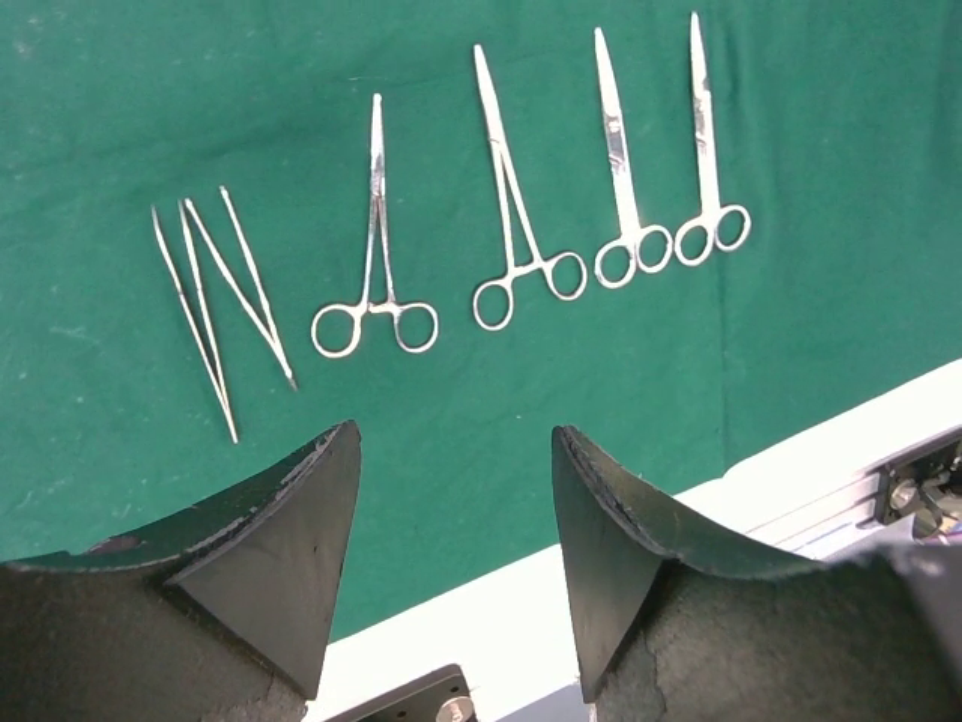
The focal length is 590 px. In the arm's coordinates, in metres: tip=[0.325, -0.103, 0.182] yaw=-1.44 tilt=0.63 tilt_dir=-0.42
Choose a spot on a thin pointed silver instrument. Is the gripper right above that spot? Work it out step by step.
Thin pointed silver instrument: pixel (633, 233)
Going straight down, the gripper lands at: (351, 291)
Offset right in the image ≈ 0.163 m
Offset up in the image ≈ 0.023 m
Image right, in the arm's axes = (cos(yaw), sin(yaw)) = (cos(-1.44), sin(-1.44)) = (0.130, -0.991)
Image up, in the arm's axes = (-sin(yaw), cos(yaw)) = (0.991, 0.130)
Move = offset right · image right + offset up · image up = 0.163 · (0.130, -0.991) + 0.023 · (0.991, 0.130) = (0.044, -0.159) m
New position = tip + move = (0.325, -0.103) + (0.044, -0.159) = (0.369, -0.262) m
Length of the move = √(0.044² + (-0.159)²) = 0.165 m
Lined up (within 0.02 m)? 0.165 ≥ 0.02, so no
